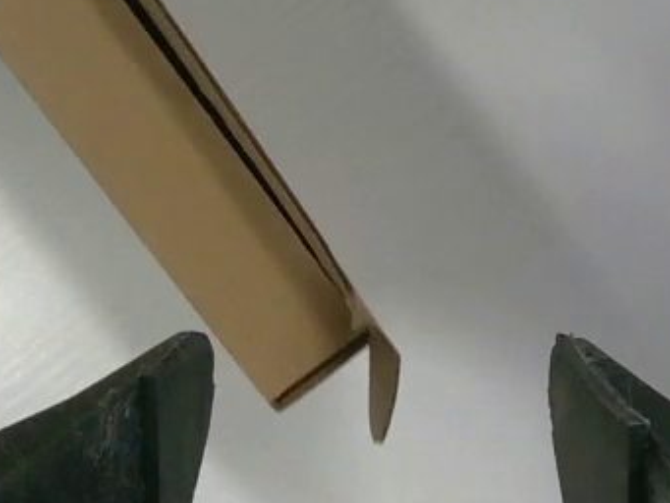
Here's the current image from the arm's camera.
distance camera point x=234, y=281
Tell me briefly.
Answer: 7.8 inches, roughly.
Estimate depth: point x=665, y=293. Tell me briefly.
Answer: Looks like 13.7 inches.
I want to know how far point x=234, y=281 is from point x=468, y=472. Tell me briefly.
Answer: Just about 7.3 inches.
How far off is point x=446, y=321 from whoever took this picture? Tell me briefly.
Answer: Maybe 13.4 inches.
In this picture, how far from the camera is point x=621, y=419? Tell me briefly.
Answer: Roughly 3.8 inches.
